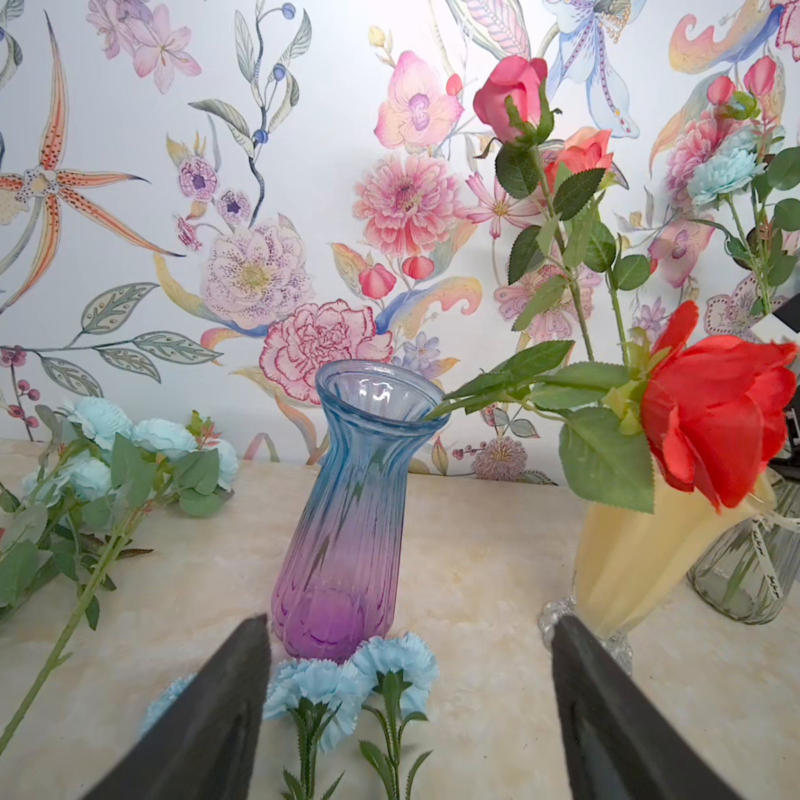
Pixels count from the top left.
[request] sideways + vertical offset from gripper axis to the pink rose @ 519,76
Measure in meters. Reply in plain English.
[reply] Shift 0.076m right and 0.130m up.
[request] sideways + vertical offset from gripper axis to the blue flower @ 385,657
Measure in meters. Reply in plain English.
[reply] Shift 0.020m left and 0.222m down.
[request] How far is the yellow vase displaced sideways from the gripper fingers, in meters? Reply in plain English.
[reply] Maybe 0.168m right.
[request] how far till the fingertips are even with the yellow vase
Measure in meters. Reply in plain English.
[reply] That'd be 0.197m.
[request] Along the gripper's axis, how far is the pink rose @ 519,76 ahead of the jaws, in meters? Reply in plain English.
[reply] 0.316m or so.
